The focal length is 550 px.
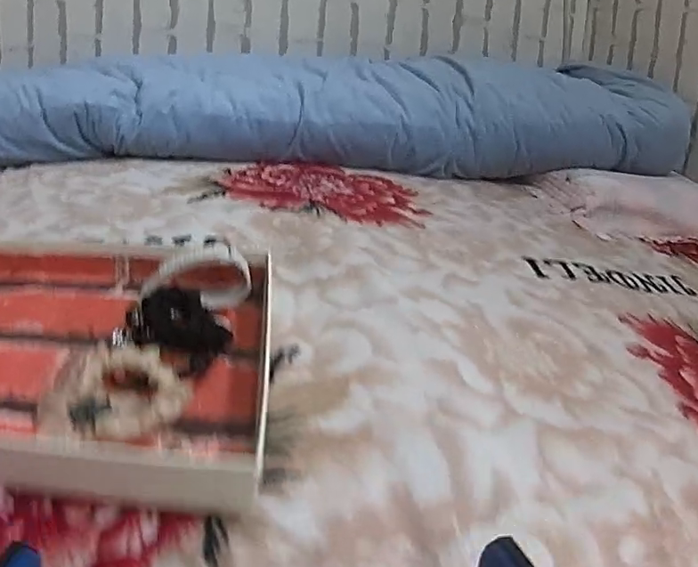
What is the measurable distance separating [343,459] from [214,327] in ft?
0.40

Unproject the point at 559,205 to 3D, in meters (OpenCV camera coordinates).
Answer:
(0.342, -0.136, 0.841)

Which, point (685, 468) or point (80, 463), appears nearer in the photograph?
point (80, 463)

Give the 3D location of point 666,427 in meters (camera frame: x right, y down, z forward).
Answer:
(0.237, 0.092, 0.345)

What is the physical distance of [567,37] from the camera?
1271 millimetres

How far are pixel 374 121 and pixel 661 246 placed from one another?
49.8 centimetres

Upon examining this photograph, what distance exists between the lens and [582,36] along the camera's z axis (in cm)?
127.6

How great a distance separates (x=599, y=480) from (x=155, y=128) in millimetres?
719

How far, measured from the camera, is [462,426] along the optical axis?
0.31 metres

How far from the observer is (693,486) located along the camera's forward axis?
0.952 feet

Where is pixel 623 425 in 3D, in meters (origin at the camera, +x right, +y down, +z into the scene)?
(0.193, 0.087, 0.337)

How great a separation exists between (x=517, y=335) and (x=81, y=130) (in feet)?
2.18

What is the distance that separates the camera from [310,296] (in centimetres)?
43.2

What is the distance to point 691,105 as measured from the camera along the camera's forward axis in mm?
951

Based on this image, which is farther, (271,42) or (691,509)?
(271,42)

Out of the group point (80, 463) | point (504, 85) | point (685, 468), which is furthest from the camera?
point (504, 85)

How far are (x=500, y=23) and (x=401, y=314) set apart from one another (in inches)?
43.76

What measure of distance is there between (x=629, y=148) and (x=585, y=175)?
0.390 feet

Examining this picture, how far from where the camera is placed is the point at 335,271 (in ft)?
1.53

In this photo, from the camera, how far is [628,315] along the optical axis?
50.7cm

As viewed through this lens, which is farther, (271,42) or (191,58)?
(271,42)

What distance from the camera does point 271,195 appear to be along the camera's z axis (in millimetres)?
662

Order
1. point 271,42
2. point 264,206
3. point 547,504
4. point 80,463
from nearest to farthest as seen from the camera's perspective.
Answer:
point 80,463
point 547,504
point 264,206
point 271,42
